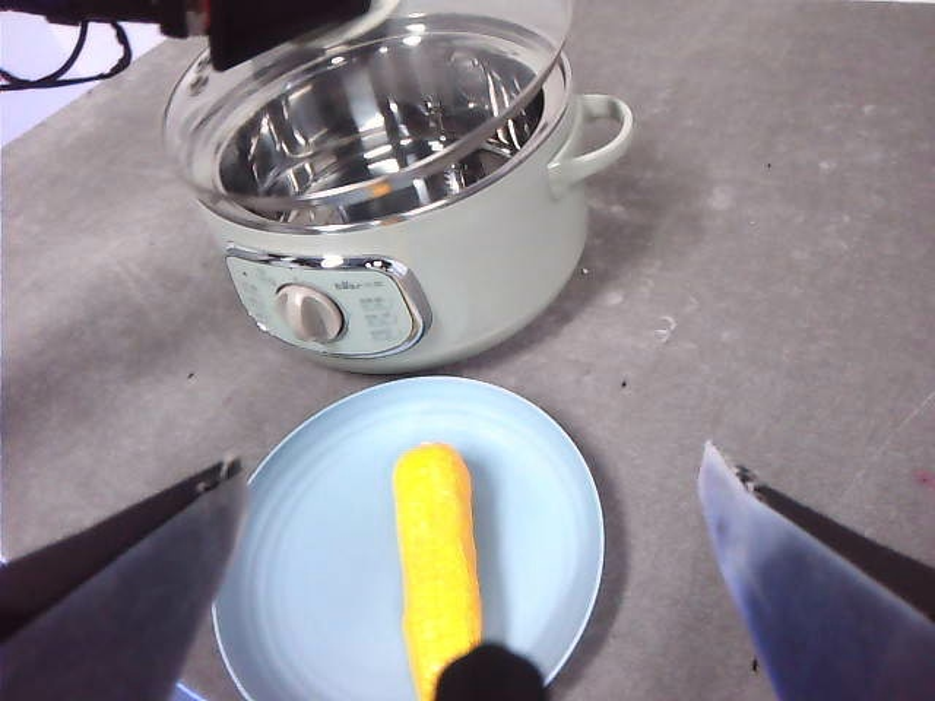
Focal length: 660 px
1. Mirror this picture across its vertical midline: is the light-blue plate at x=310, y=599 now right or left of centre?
Right.
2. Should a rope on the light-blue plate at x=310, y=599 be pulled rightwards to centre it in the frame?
Yes.
